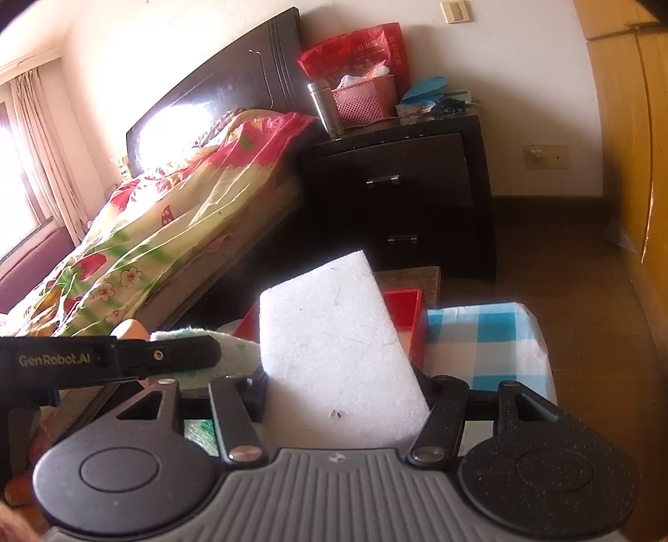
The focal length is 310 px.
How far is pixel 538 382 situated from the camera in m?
0.29

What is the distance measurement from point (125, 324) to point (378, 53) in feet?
3.49

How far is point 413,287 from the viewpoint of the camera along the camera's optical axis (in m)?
0.56

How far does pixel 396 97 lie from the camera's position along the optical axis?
0.86m

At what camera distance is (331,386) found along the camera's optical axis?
98 millimetres

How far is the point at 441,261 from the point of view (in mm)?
877

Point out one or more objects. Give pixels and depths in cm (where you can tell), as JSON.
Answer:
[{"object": "white foam block", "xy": [334, 355], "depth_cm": 10.7}, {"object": "blue-and-white checked cloth", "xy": [484, 338], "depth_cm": 38.2}, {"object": "green cloth", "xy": [234, 350]}, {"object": "red box", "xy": [407, 309]}, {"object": "dark nightstand", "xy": [418, 188], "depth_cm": 75.4}, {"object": "bed", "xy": [146, 234]}]

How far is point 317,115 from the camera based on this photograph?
971 millimetres

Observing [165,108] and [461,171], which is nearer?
[461,171]

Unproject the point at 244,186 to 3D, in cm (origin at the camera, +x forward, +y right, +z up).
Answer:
(75.1, -23.7, 26.9)

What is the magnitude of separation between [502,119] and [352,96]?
0.52m

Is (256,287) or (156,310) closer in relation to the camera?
(156,310)

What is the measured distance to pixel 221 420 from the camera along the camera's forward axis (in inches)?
2.69

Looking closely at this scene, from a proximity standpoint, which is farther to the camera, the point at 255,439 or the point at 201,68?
the point at 201,68

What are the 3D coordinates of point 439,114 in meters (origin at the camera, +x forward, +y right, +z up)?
(0.674, 0.263, 0.448)

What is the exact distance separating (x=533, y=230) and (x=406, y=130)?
653mm

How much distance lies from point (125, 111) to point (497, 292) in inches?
95.45

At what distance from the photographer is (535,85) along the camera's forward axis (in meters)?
0.71
